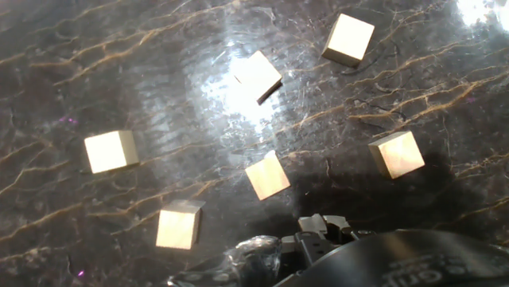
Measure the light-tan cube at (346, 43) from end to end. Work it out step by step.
True span ~ 3.8 cm
Edge pixels: (339, 62), (357, 19)
Span in pixels = sqrt((357 - 339)**2 + (62 - 19)**2) = 47 px
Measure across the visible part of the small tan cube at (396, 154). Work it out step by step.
True span ~ 3.4 cm
Edge pixels: (388, 136), (405, 173)
Span in pixels = sqrt((405 - 388)**2 + (173 - 136)**2) = 41 px
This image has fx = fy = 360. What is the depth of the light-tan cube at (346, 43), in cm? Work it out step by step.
Depth = focal length * true span / span in pixels = 360 * 3.8 / 47 = 29.1 cm
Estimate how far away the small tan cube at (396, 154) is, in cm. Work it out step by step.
Depth = focal length * true span / span in pixels = 360 * 3.4 / 41 = 29.9 cm
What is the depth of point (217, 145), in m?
0.334
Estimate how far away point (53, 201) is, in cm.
33.7
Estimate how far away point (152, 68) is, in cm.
33.2
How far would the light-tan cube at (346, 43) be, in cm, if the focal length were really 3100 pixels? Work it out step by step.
Depth = focal length * true span / span in pixels = 3100 * 3.8 / 47 = 250.6 cm
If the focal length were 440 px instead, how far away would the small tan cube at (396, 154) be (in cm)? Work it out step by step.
Depth = focal length * true span / span in pixels = 440 * 3.4 / 41 = 36.5 cm
